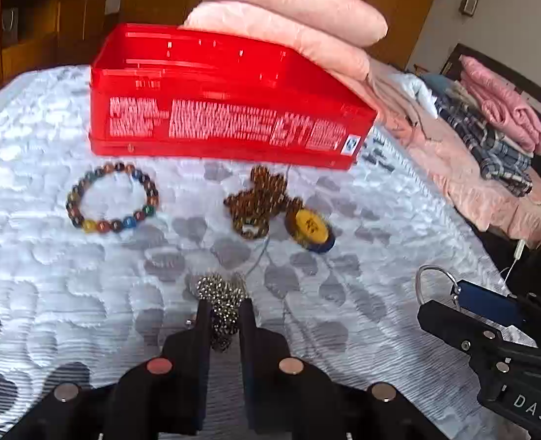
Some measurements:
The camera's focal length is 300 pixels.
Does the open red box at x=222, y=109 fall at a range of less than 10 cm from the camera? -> no
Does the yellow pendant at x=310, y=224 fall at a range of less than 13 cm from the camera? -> no
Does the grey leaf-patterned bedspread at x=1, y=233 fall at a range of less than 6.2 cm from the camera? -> no
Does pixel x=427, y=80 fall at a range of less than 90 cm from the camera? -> no
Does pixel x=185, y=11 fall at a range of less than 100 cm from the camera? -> no
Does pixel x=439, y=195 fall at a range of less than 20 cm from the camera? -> no
